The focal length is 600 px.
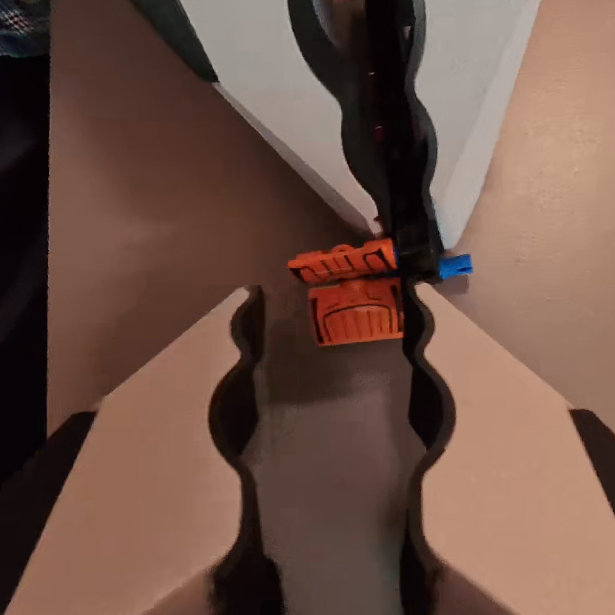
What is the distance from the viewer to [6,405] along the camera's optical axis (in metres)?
0.193

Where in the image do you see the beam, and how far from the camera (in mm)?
[382, 65], 160 mm

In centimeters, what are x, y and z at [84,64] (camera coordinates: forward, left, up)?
(20.9, 7.4, 8.0)

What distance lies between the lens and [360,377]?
0.154m

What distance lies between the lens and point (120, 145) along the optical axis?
195 millimetres

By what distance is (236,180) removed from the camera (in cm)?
18.2

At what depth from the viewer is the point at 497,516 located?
0.073m

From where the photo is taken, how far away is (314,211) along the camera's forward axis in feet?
0.570

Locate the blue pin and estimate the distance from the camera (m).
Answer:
(455,266), 0.152 m

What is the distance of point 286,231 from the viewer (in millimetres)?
173

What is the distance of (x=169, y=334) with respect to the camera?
0.556 feet
